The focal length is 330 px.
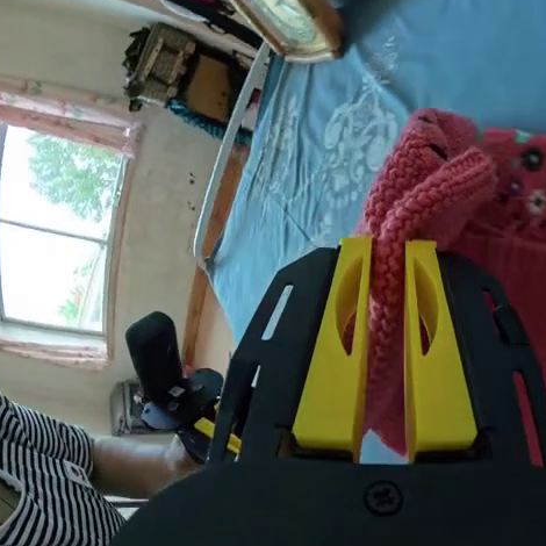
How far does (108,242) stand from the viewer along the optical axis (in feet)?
12.343

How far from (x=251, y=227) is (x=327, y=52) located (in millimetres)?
587

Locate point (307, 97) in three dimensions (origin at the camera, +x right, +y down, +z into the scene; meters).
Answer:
(0.072, -0.500, 0.853)

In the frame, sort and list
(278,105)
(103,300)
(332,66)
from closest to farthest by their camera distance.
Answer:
(332,66) → (278,105) → (103,300)

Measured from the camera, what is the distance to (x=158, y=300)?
4.250 m

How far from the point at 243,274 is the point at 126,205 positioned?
300.1 centimetres

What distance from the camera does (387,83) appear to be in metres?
0.534

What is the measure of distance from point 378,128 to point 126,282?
3.996 m

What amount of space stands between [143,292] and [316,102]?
380.3 centimetres

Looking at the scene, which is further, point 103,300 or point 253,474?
point 103,300

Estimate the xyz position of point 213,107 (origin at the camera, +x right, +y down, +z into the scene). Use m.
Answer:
(-0.573, -1.344, 2.569)

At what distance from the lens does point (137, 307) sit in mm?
4186

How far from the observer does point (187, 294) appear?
435.2cm

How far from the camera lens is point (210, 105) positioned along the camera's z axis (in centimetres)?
255.5

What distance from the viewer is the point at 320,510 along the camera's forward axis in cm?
4.8

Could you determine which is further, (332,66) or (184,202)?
(184,202)

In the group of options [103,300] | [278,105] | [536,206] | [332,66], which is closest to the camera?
[536,206]

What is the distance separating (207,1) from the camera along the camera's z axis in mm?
974

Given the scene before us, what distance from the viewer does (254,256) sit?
1.037 meters

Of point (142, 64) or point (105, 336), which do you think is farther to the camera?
point (105, 336)

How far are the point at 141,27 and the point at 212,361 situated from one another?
3510 mm

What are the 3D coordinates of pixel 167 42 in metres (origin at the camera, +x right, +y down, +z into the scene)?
(-0.909, -1.631, 2.070)

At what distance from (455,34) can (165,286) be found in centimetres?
418.3
